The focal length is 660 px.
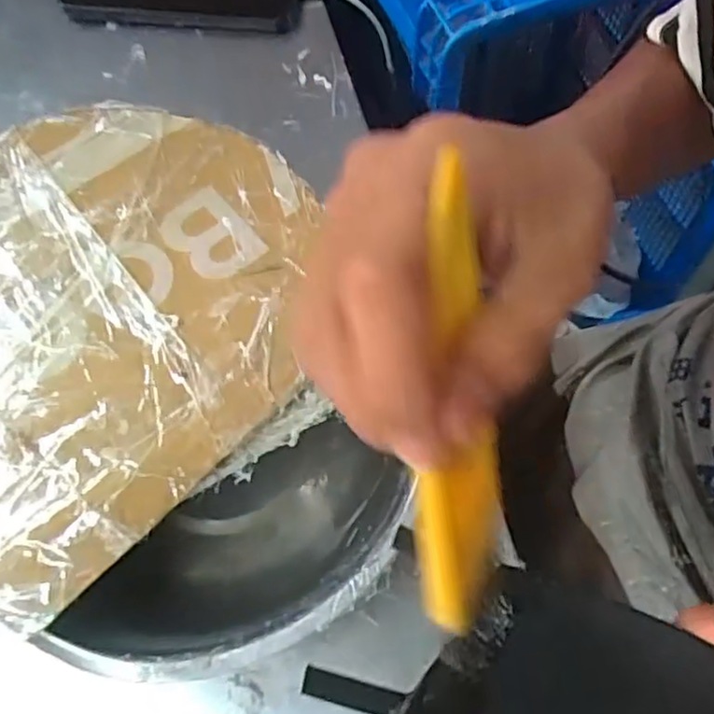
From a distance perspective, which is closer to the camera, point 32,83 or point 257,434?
point 257,434

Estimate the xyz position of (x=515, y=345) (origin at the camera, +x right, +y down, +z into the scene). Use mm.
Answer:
(41, -3, 162)

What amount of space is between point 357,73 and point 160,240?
27.8 centimetres

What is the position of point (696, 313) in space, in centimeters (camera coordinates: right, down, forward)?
(24.5, -3.2, 44.6)

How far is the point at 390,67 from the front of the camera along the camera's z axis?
509mm

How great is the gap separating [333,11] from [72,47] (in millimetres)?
176

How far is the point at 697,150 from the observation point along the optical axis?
1.062ft

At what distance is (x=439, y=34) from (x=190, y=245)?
0.277 metres

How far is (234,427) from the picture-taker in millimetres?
273

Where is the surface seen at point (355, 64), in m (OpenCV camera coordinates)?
(0.002, -0.225, 0.504)

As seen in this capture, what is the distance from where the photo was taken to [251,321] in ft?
0.942

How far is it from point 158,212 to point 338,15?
9.87 inches

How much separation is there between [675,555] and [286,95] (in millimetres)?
371

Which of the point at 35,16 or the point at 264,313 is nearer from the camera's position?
the point at 264,313

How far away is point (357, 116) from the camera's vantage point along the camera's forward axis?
1.377ft

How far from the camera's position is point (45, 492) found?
0.266 m

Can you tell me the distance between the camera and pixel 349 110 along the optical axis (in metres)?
0.422

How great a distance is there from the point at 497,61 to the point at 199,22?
0.214 m

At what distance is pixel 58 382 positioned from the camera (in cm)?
28.4

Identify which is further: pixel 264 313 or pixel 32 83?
pixel 32 83

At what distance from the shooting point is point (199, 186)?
318 mm
